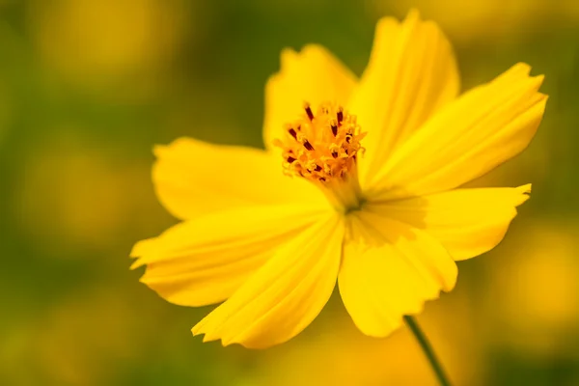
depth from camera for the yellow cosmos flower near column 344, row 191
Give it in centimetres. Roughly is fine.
Around 15cm.

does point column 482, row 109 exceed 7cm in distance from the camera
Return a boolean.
True

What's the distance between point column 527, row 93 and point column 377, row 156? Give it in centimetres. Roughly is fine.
Around 2cm.

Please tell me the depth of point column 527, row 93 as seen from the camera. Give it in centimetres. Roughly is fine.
Around 14cm.

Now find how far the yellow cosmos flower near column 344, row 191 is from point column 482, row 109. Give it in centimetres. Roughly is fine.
Around 2cm.

